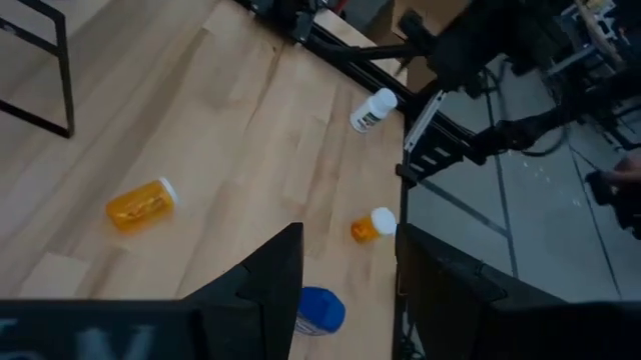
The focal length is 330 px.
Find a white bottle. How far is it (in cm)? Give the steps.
Pixel: (373, 111)
Endpoints: (355, 129), (392, 92)
Apparent span = √((392 - 355)² + (129 - 92)²) = 52 px
True span ≈ 10.5 cm
Distance = focal length · true span / apparent span = 330 · 10.5 / 52 = 66.6 cm
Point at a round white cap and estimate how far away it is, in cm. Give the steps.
Pixel: (384, 220)
Endpoints: (384, 207), (384, 234)
Apparent span = 234 - 207 = 27 px
True span ≈ 4.5 cm
Distance = focal length · true span / apparent span = 330 · 4.5 / 27 = 55.0 cm
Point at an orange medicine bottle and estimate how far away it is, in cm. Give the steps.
Pixel: (147, 203)
Endpoints: (134, 189), (150, 222)
Apparent span = √((150 - 134)² + (222 - 189)²) = 37 px
True span ≈ 4.3 cm
Distance = focal length · true span / apparent span = 330 · 4.3 / 37 = 38.4 cm
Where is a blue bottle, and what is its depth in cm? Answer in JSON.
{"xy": [322, 308], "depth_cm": 37.6}
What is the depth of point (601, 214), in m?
3.750
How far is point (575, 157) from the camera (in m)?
4.056
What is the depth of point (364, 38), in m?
0.840
